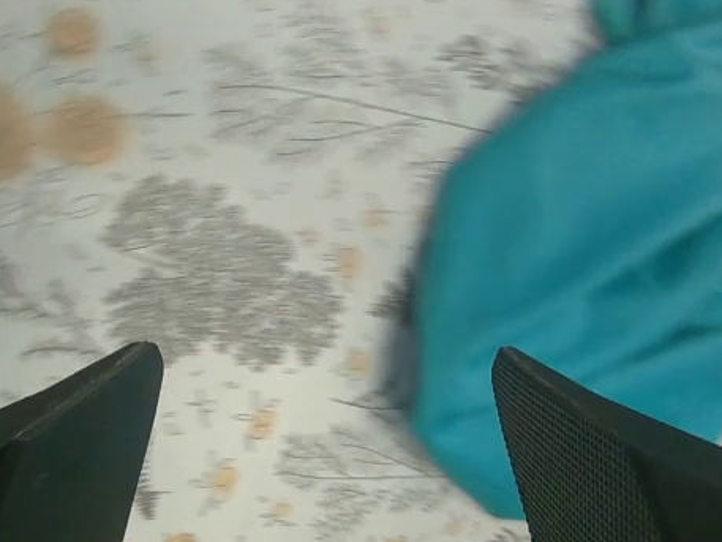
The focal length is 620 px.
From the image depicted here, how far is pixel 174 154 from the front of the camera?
0.900ft

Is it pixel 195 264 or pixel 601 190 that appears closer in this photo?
pixel 195 264

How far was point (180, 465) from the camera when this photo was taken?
304 mm

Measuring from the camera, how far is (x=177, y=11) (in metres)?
0.264

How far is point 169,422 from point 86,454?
7.98 inches

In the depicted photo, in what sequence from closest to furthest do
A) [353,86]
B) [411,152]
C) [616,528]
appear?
[616,528], [353,86], [411,152]

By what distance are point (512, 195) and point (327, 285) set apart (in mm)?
113

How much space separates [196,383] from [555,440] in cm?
22.4

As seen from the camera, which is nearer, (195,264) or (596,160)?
(195,264)

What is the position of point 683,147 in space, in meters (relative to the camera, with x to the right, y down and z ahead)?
(0.195, -0.074, 0.385)

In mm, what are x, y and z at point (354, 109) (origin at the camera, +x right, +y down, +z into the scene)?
(-4, -81, 314)

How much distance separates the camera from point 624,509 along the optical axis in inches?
3.34

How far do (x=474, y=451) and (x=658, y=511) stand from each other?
0.288m

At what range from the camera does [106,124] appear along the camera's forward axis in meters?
0.258

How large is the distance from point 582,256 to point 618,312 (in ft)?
0.165

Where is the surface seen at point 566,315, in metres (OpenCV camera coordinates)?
(0.116, 0.025, 0.357)

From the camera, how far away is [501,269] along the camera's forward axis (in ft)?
1.115

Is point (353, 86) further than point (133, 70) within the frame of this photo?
Yes

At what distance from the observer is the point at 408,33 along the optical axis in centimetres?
32.0

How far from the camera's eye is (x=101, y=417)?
112mm

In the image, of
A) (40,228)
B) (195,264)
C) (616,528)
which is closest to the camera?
(616,528)

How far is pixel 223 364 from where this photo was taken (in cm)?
30.5

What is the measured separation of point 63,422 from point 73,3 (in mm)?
210
